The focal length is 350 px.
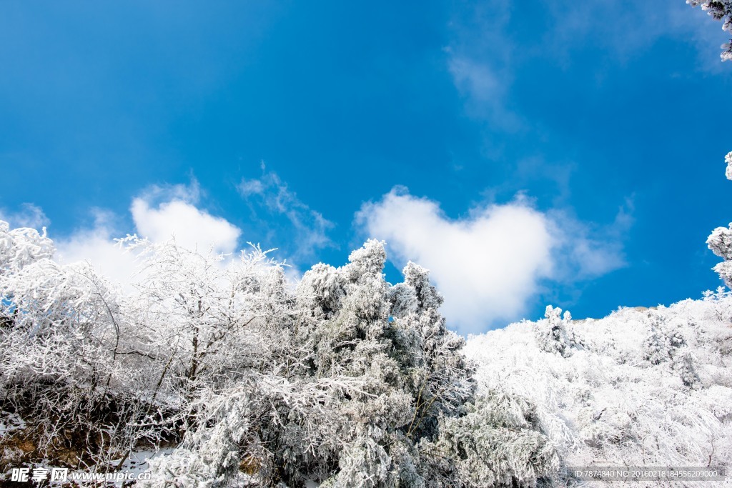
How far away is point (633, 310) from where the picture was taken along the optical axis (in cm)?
6191

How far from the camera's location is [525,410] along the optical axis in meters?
11.4

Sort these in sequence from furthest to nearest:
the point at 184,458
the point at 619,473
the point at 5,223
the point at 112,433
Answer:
the point at 619,473
the point at 5,223
the point at 112,433
the point at 184,458

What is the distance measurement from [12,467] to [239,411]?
16.2 feet

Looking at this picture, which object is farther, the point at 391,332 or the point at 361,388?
the point at 391,332

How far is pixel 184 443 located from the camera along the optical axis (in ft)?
24.9

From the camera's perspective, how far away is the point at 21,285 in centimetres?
778

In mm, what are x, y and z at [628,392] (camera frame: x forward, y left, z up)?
(19984, -15043, -8514)

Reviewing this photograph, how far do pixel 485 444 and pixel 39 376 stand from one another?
1147cm

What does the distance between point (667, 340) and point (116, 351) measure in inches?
1285

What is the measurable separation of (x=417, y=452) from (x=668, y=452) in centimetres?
1159

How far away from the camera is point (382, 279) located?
1359 centimetres

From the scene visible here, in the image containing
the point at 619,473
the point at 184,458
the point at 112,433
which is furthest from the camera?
the point at 619,473

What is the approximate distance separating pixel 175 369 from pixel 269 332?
2.59 m

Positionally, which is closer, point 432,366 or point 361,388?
point 361,388

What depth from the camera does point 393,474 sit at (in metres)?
8.40

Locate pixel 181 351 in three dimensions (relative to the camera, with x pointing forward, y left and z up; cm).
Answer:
(902, 476, -279)

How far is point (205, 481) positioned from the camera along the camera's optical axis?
21.3ft

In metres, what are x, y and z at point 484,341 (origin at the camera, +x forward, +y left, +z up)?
(40.03, -13.57, -11.23)

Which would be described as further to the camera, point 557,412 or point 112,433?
point 557,412

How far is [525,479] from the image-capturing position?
9508mm

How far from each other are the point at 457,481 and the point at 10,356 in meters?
11.5

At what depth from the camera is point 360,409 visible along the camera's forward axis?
904cm
